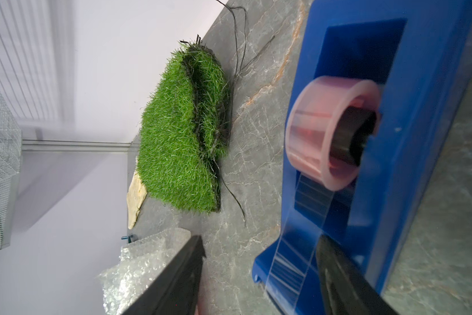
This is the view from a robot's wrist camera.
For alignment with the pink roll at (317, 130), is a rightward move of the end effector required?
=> yes
